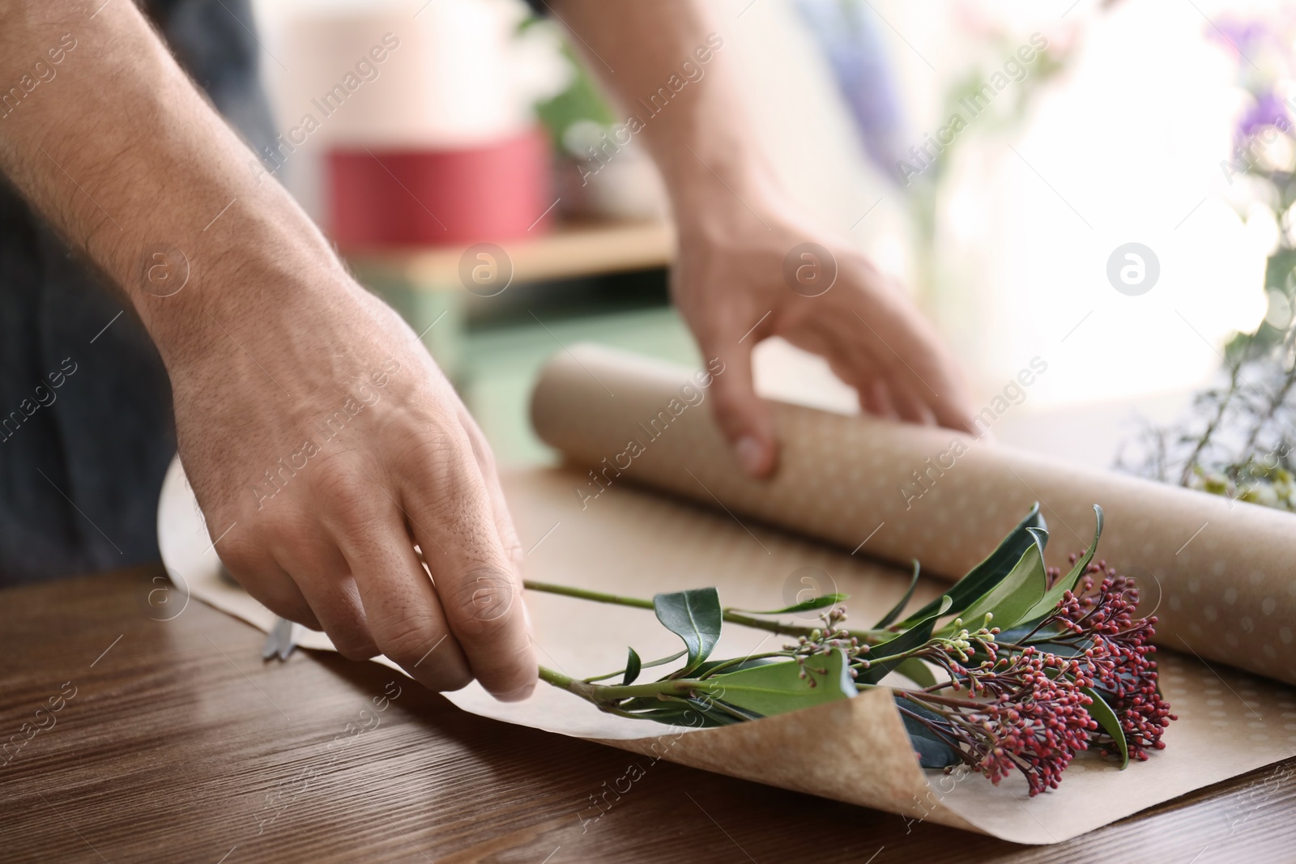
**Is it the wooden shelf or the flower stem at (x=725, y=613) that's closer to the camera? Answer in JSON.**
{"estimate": "flower stem"}

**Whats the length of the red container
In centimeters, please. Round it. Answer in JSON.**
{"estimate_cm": 27}

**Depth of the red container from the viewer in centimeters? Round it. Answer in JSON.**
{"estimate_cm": 215}

